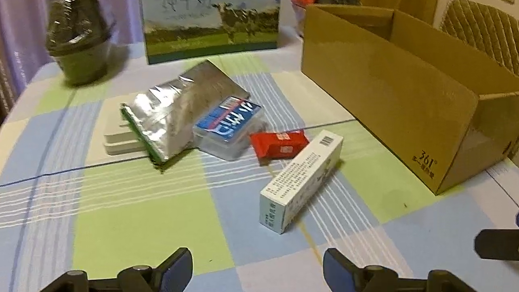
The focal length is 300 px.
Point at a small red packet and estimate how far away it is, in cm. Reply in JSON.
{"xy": [280, 144], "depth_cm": 33.5}
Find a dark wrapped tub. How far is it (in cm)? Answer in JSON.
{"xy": [81, 41], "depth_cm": 41.0}
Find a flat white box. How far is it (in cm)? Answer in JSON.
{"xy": [119, 138], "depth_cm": 33.3}
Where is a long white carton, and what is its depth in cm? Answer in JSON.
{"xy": [302, 182], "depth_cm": 26.3}
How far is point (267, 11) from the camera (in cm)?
53.6
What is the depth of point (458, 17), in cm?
71.2
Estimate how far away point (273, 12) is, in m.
0.543
